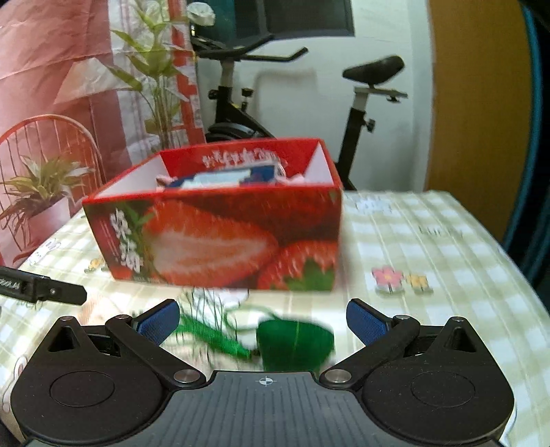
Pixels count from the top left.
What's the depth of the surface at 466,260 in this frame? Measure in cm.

28.8 cm

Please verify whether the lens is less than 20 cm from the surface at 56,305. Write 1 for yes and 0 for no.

0

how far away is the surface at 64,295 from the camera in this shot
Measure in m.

0.173 m

